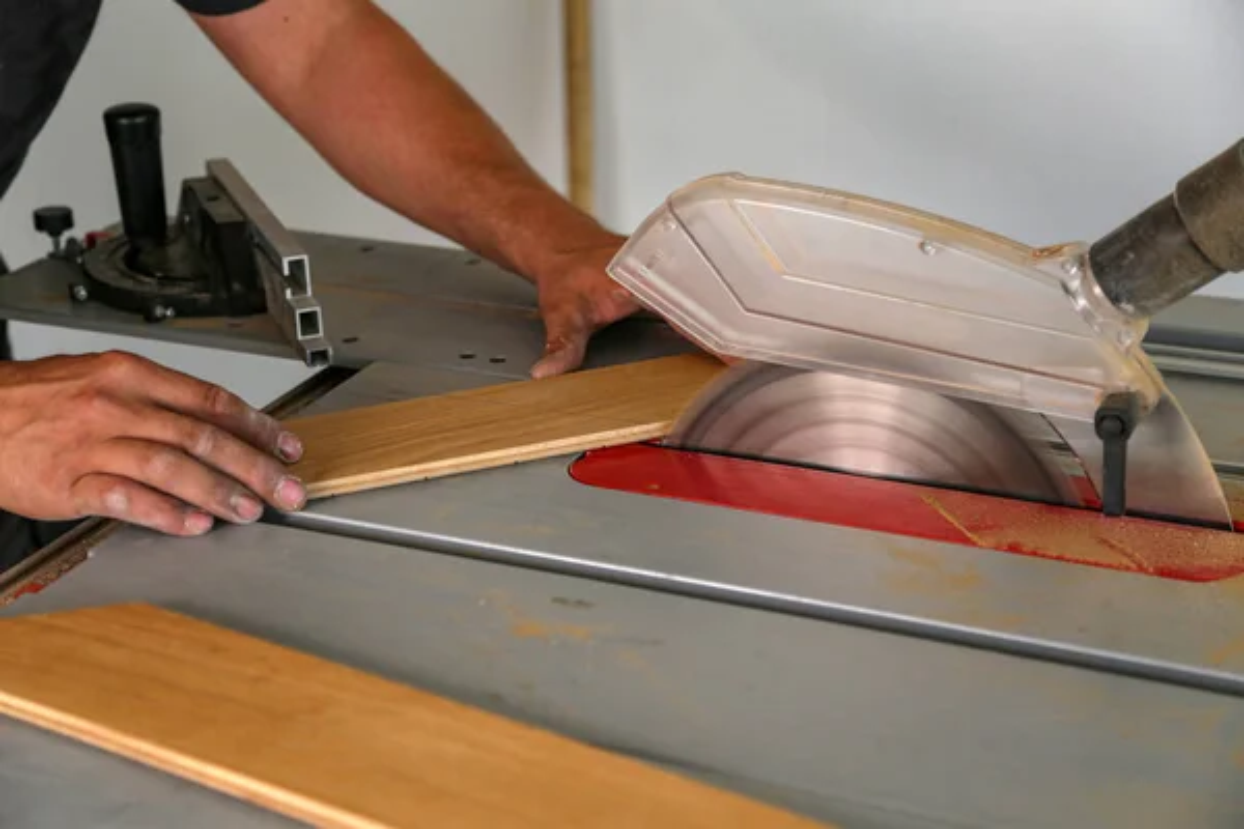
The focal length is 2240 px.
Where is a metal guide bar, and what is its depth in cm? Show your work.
Location: (278, 268)
Endpoints: (227, 160), (324, 363)
Size in pixels = sqrt((324 - 227)^2 + (363 - 160)^2) = 225 px
True size ≈ 15.6 cm
Depth = focal length * true size / size in pixels = 2240 * 15.6 / 225 = 155.3 cm
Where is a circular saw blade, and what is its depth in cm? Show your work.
Location: (873, 430)
Endpoints: (687, 409), (1068, 475)
Size in pixels = sqrt((1068 - 687)^2 + (475 - 409)^2) = 387 px
True size ≈ 23.4 cm
Depth = focal length * true size / size in pixels = 2240 * 23.4 / 387 = 135.4 cm
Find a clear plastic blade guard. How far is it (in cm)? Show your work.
Location: (913, 316)
Endpoints: (647, 220), (1207, 456)
Size in pixels = sqrt((1207 - 647)^2 + (456 - 220)^2) = 608 px
True size ≈ 35.1 cm
Depth = focal length * true size / size in pixels = 2240 * 35.1 / 608 = 129.3 cm
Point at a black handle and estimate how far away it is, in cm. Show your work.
Location: (137, 170)
Endpoints: (129, 104), (148, 247)
Size in pixels = sqrt((148 - 129)^2 + (247 - 104)^2) = 144 px
True size ≈ 10.8 cm
Depth = focal length * true size / size in pixels = 2240 * 10.8 / 144 = 168.0 cm
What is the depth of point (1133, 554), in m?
1.27
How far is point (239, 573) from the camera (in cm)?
126.4
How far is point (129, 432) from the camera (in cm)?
130.6
